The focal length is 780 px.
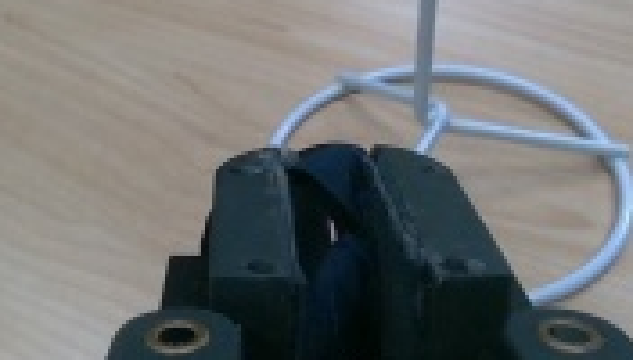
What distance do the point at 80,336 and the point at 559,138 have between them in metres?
0.184

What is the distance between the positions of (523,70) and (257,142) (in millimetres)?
126

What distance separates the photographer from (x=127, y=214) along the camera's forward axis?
0.287 m

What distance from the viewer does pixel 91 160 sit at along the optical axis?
1.021ft

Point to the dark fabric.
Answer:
[332,217]

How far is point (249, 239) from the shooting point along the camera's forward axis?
0.082 meters

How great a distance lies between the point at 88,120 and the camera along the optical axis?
33.0 centimetres

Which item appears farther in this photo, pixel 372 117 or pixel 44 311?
pixel 372 117

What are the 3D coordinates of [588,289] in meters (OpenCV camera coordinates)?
(0.087, 0.036, 0.259)

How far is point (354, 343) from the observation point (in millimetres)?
96

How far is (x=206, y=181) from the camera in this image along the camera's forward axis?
0.299 meters

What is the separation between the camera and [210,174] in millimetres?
303

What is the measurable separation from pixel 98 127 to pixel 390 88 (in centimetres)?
12.5

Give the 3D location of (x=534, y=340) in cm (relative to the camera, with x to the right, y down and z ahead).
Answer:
(2.0, 1.4, 7.2)

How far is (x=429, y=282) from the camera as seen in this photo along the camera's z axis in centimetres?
7.7

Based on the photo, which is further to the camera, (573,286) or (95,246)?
(95,246)

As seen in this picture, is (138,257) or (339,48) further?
(339,48)

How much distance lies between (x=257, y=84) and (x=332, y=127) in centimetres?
4.6
